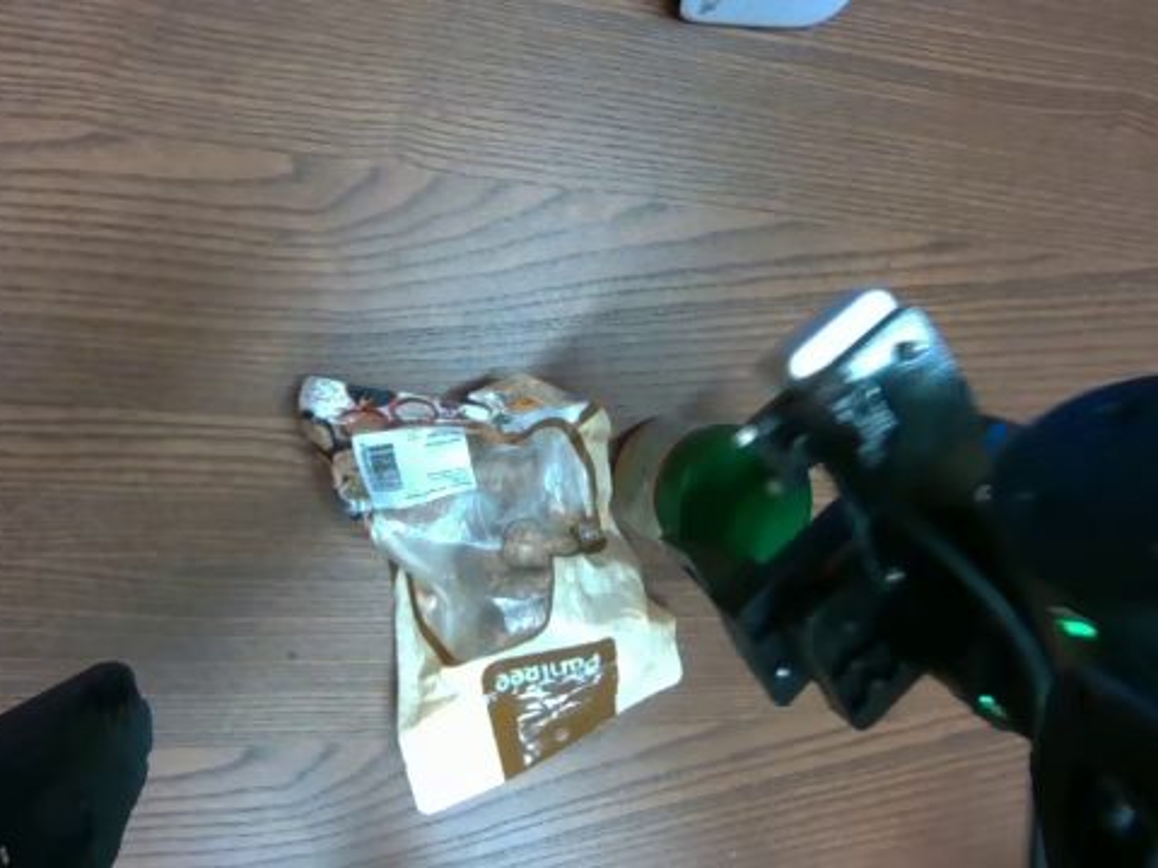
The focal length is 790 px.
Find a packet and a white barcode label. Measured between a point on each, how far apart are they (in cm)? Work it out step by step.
Packet: pixel (534, 637), depth: about 37.0 cm
White barcode label: pixel (416, 461), depth: about 34.6 cm
Difference across the image: about 9.9 cm
Depth difference = 37.0 - 34.6 = 2.4 cm
Distance = sqrt(difference across the image^2 + depth difference^2) = sqrt(9.9^2 + 2.4^2) = 10.2 cm
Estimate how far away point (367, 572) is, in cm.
38.8
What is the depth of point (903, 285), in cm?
44.9
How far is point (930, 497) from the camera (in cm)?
23.5
